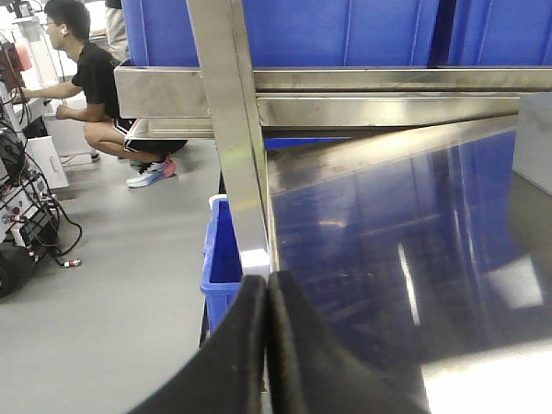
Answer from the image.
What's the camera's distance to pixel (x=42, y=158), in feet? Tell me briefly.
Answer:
It's 7.9 ft away.
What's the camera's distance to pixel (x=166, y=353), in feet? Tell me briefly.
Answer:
It's 4.8 ft away.
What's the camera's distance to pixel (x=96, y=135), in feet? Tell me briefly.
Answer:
It's 8.1 ft away.
